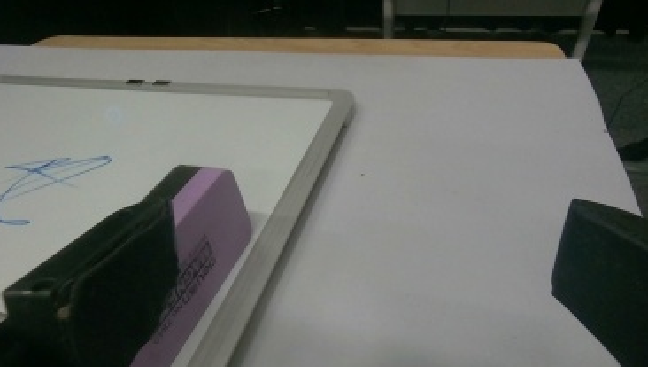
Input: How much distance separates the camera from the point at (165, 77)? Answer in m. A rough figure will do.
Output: 0.43 m
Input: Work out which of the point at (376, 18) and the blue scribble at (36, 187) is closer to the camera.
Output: The blue scribble at (36, 187)
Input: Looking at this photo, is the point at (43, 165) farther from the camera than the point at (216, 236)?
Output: Yes
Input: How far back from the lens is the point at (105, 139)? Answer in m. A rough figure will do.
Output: 0.32 m
